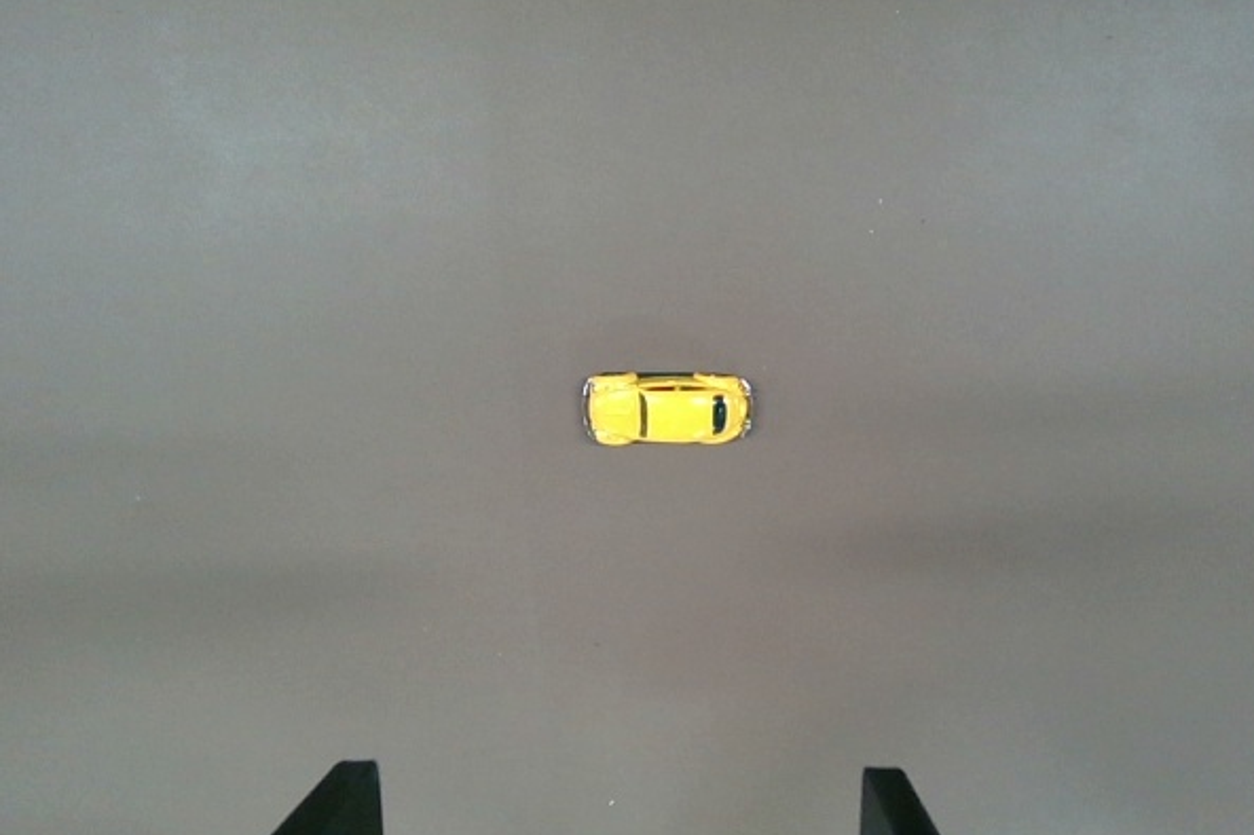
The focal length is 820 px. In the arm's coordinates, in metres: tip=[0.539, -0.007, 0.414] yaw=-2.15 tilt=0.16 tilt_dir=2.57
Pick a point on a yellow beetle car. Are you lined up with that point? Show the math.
Yellow beetle car: at (673, 409)
Spot straight below the gripper: (657, 421)
Gap right in the picture: about 0.010 m
Gap up in the picture: about 0.008 m
Picture right, in the arm's axes = (cos(yaw), sin(yaw)) = (cos(-2.15), sin(-2.15)) = (-0.547, -0.837)
Picture up, in the arm's axes = (-sin(yaw), cos(yaw)) = (0.837, -0.547)
Move = gap right * picture right + gap up * picture up = 0.010 * (-0.547, -0.837) + 0.008 * (0.837, -0.547) = (0.001, -0.013) m
Goal = tip + move = (0.539, -0.007) + (0.001, -0.013) = (0.540, -0.020) m
Distance to move = sqrt(0.001^2 + (-0.013)^2) = 0.013 m
Lined up (within 0.02 m)? 0.013 < 0.02, so yes
